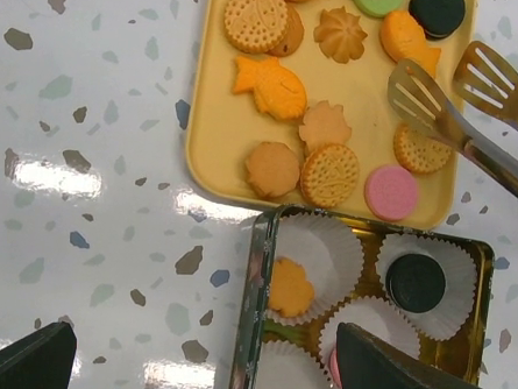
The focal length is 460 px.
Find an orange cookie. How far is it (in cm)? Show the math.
Pixel: (291, 288)
Opposite edges: (288, 317), (296, 262)
Size in the image = √((296 − 288)² + (317 − 262)²) = 56 px
Actual size ≈ 4.2 cm
Distance from the camera = focal length × actual size / size in the image = 460 × 4.2 / 56 = 34.5 cm
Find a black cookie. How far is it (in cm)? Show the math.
Pixel: (416, 283)
Opposite edges: (415, 253), (415, 312)
Size in the image = 312 − 253 = 59 px
Actual size ≈ 4.6 cm
Distance from the camera = focal length × actual size / size in the image = 460 × 4.6 / 59 = 35.9 cm
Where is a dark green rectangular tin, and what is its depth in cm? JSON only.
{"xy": [250, 324], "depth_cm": 30.5}
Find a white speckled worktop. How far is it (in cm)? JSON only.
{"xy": [23, 148], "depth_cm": 31.1}
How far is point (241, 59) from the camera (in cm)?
33.5
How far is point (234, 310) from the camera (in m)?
0.341
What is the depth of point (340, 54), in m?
0.354
